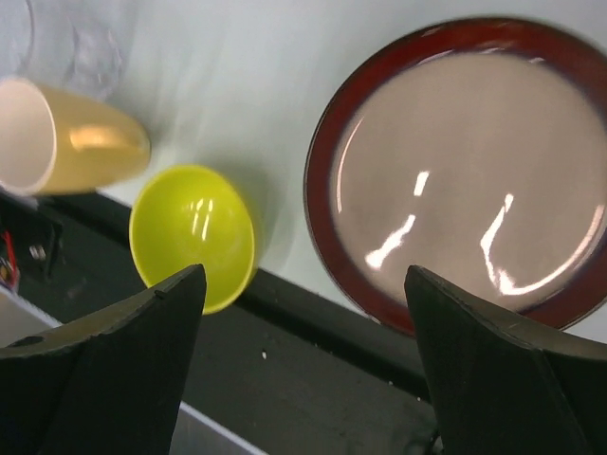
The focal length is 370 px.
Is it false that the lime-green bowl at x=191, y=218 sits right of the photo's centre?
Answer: yes
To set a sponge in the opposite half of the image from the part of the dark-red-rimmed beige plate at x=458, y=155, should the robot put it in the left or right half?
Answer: left
